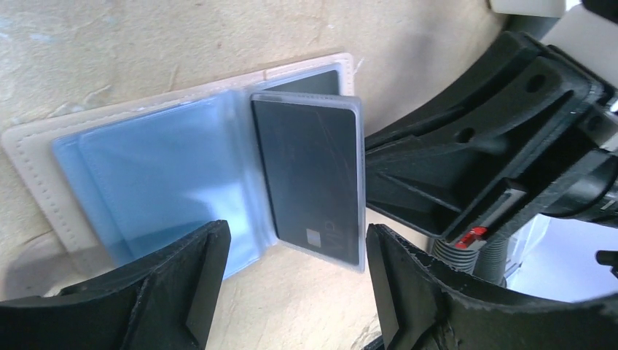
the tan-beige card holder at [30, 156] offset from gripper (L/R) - 93 millimeters left
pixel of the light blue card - [153, 176]
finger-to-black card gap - 25 millimeters
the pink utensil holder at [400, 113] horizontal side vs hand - not in this picture
